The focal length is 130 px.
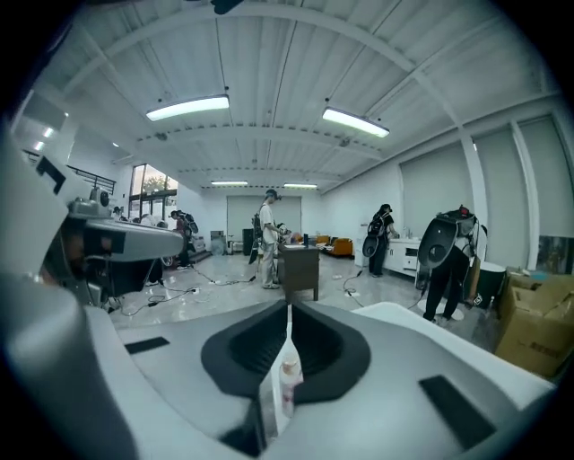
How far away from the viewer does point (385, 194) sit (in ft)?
10.205

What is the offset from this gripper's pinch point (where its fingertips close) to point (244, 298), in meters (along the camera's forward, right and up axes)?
(1.777, -0.660, -0.941)

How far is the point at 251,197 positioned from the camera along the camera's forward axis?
5091 millimetres

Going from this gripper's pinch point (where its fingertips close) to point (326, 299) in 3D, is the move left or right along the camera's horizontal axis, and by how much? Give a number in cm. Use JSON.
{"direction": "right", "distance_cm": 57.8}

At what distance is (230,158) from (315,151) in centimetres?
221.9

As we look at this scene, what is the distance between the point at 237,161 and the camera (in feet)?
11.183

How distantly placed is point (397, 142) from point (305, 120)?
2.201 meters

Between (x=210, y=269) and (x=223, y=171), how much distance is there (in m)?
3.037

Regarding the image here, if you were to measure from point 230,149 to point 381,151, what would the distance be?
12.274 feet

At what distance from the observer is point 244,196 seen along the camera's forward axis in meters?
5.056

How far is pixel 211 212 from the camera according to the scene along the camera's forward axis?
16.158ft

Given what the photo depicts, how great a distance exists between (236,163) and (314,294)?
384.8 centimetres

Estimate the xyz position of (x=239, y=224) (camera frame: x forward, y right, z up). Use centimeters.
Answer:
(514.0, -194.4, 35.1)

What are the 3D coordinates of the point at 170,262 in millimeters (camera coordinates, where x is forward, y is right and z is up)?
(2191, -2368, -598)

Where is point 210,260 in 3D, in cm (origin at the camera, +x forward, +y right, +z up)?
(411.8, -261.1, -93.3)

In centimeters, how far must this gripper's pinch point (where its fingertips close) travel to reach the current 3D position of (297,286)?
178.5

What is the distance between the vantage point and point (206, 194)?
481.8 centimetres

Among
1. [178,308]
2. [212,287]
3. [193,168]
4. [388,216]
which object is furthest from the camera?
[193,168]

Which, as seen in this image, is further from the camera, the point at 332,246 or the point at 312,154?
the point at 332,246

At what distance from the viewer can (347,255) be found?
461.6 cm

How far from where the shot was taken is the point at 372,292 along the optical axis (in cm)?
192.1

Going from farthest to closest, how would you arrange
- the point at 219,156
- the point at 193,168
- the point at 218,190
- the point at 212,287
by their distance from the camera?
the point at 218,190
the point at 193,168
the point at 219,156
the point at 212,287

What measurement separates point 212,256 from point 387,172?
253.20 inches

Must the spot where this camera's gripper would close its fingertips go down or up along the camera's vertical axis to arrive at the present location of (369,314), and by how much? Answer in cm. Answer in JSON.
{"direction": "down", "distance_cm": 41.1}

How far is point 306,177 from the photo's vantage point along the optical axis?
14.635 ft

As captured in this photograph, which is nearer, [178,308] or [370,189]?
[178,308]

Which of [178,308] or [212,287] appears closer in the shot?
[178,308]
